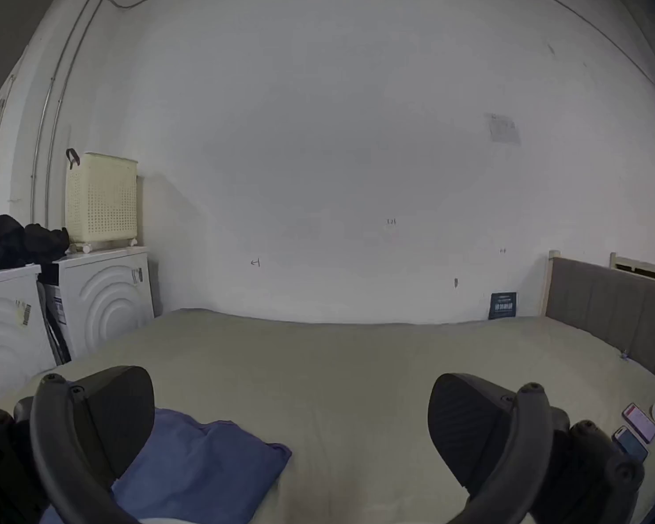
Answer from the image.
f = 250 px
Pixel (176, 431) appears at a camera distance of 38.4 centimeters.
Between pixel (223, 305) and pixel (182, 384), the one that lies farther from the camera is pixel (223, 305).
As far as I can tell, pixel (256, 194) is 113.7 centimeters from the camera.
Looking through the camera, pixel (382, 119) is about 105.2 centimeters away.
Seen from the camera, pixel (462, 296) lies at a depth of 114.1 centimeters.
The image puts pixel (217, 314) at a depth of 117.1 centimeters.
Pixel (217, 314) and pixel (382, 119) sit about 125.5 centimeters from each other.
